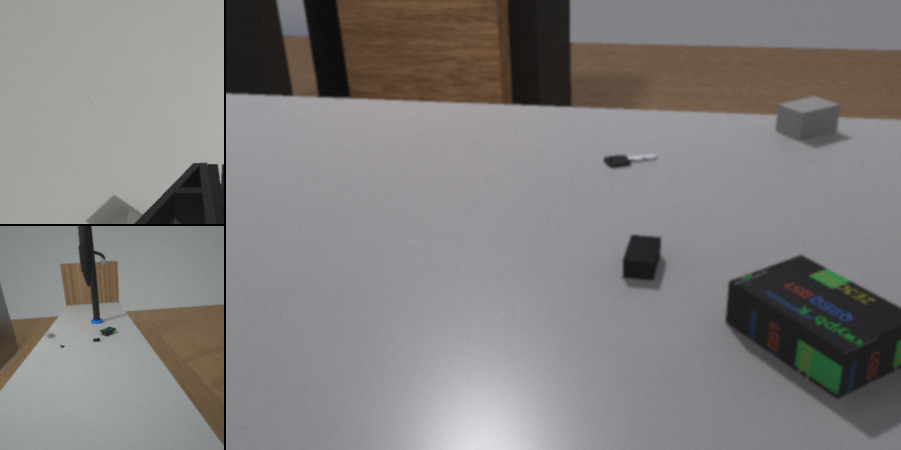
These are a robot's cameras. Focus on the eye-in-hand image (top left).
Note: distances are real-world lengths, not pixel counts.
- distant one of pixel (116, 210), pixel (137, 26): pixel (116, 210)
- pixel (137, 26) ↔ pixel (116, 210) distance: 0.191m
- pixel (38, 124) depth: 0.446m
- range to pixel (40, 34): 0.404m
- depth at pixel (122, 128): 0.438m
- point-to-point distance pixel (122, 128)–pixel (40, 34): 0.107m
